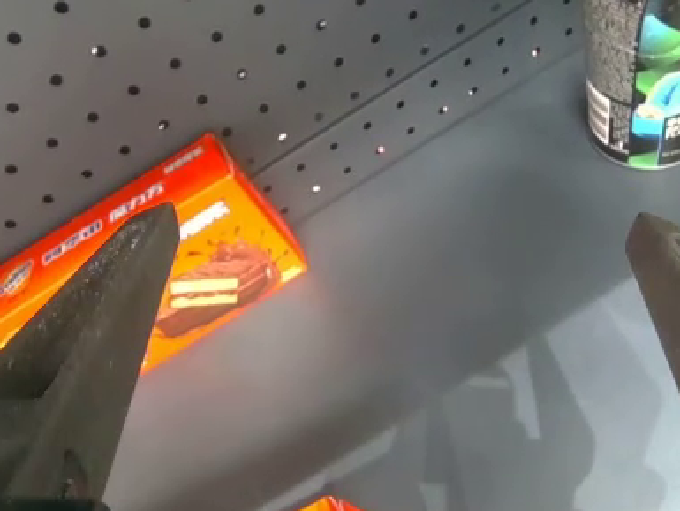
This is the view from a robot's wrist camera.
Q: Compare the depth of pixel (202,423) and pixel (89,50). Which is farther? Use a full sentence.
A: Of pixel (202,423) and pixel (89,50), the one with the larger depth is pixel (202,423).
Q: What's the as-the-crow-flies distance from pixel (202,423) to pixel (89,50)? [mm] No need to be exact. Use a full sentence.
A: Pixel (202,423) and pixel (89,50) sit about 205 mm from each other.
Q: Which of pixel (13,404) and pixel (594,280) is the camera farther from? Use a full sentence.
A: Between pixel (13,404) and pixel (594,280), the more distant from the lens is pixel (594,280).
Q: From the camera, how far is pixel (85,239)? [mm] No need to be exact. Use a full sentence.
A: Pixel (85,239) is at a depth of 306 mm.
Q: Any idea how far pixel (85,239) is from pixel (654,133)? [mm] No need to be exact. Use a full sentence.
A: The actual distance between pixel (85,239) and pixel (654,133) is close to 302 mm.
